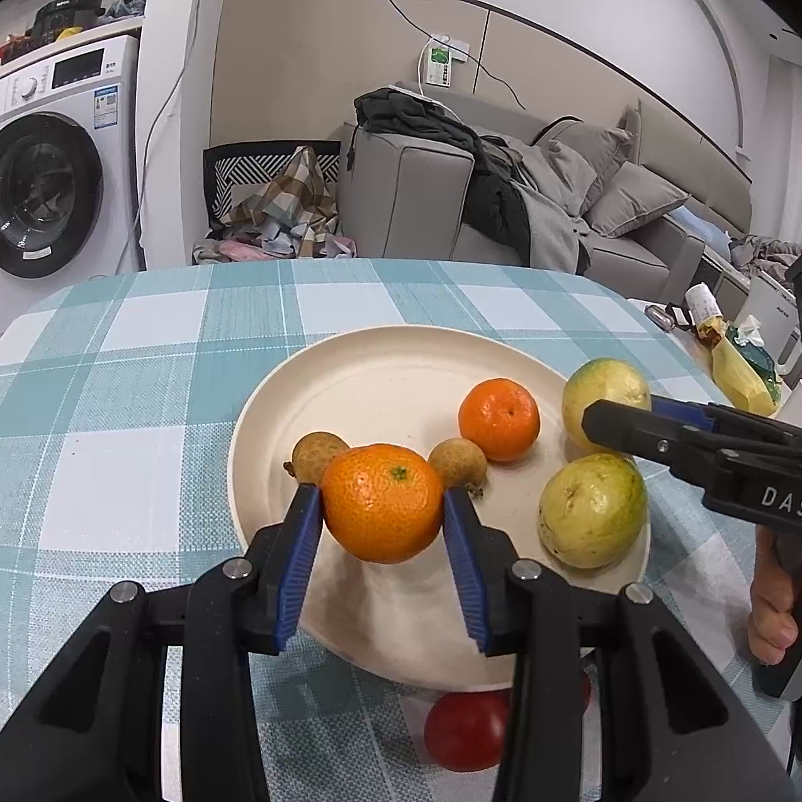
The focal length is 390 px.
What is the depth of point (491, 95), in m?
1.20
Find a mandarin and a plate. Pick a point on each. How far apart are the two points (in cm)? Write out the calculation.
Mandarin: pixel (379, 490), depth ≈ 11.1 cm
Plate: pixel (383, 384), depth ≈ 21.8 cm
Difference across the image ≈ 3.3 cm
Depth difference = 21.8 - 11.1 = 10.7 cm
Distance = sqrt(difference across the image^2 + depth difference^2) = sqrt(3.3^2 + 10.7^2) = 11.2 cm
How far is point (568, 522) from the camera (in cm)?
12.8
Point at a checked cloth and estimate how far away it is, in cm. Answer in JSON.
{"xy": [75, 476], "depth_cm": 14.7}
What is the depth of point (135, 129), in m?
0.67
